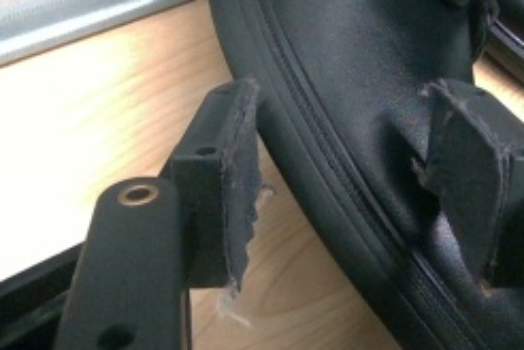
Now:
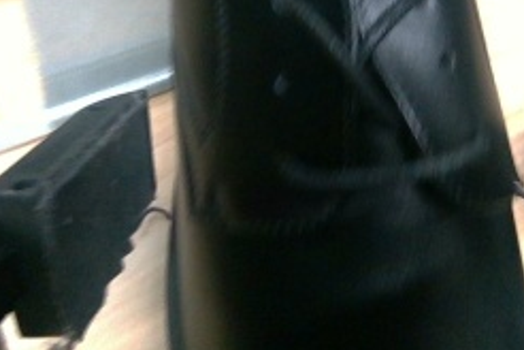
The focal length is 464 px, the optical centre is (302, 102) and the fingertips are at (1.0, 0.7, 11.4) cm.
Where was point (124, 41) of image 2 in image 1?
[8, 8]
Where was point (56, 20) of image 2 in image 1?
out of view
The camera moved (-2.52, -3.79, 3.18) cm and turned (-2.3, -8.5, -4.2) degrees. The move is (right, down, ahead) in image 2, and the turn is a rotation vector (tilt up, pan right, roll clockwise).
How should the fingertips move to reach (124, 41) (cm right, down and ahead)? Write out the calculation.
Match in image 1: (8, 8)
Lens distortion: small
With the camera's turn undone = (8, 8) rotated by (2.3, 8.5, 4.2) degrees = (102, -21)
Shift in y = -21 - 41 = -62 px
Pixels from centre = -21 - 102 = -123 px
Depth = (focal length × move down - pixels from centre × move ahead) / shift = (464 × (-3.79) - (-123) × 3.18) / (-62) = (-1758.56 - (-391.14)) / (-62) = -1367.42 / (-62) = 22.1 cm
Right of the camera = (x - centre x) × depth / focal length = (124 - 302) × 22.1 / 464 = -8.5 cm
Down from the camera = (y - centre y) × depth / focal length = (41 - 102) × 22.1 / 464 = -2.9 cm
From the fingertips = (right, down, depth) - fingertips = (-8.5, -2.9, 22.1) - (1.0, 0.7, 11.4) = (-9.5, -3.6, 10.7) cm
Between the fingers? no
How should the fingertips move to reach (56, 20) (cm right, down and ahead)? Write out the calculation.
Match in image 1: out of view, so can't triangulate
Estimated depth ≈ 22.0 cm
Right of the camera = (x - centre x) × depth / focal length = (56 - 302) × 22.0 / 464 = -11.7 cm
Down from the camera = (y - centre y) × depth / focal length = (20 - 102) × 22.0 / 464 = -3.9 cm
From the fingertips = (right, down, depth) - fingertips = (-11.7, -3.9, 22.0) - (1.0, 0.7, 11.4) = (-12.7, -4.6, 10.6) cm
Between the fingers? no
